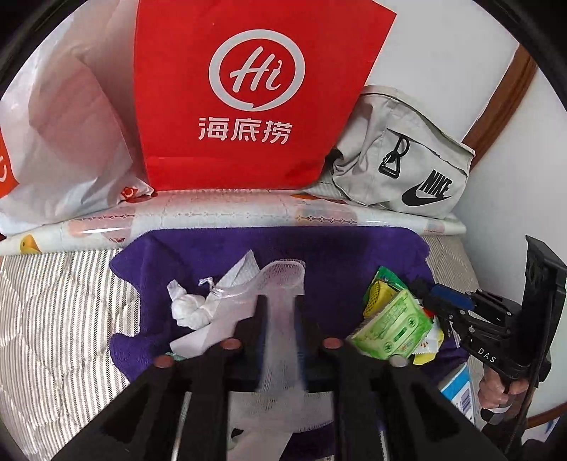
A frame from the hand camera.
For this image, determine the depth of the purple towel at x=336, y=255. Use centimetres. 24.4 centimetres
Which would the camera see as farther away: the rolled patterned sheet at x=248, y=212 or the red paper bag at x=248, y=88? The rolled patterned sheet
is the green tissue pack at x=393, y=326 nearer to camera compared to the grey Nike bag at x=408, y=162 Yes
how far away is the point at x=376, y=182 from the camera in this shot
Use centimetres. 27.6 centimetres
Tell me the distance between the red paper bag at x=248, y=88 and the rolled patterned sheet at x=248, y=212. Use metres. 0.122 metres
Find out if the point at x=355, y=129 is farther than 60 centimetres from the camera No
